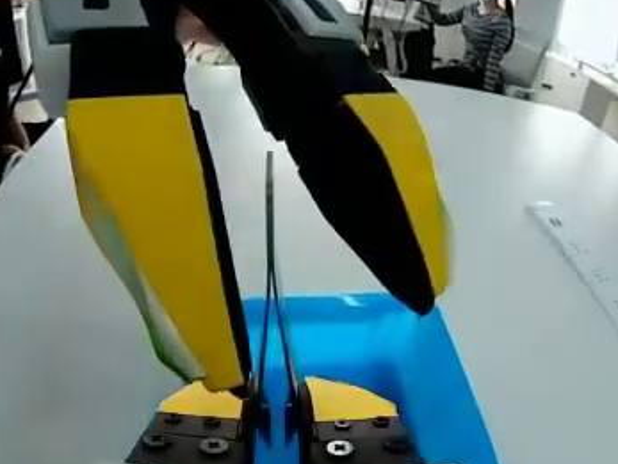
### Has pixel [430, 191] got more than 1 inch of space between it and the camera?
A. No
B. Yes
B

### Hey, which is nearer the camera, pixel [159, 454] or pixel [478, 457]?
A. pixel [159, 454]
B. pixel [478, 457]
A

### Depth reading at pixel [170, 269]?
A. 2 inches
B. 4 inches
A

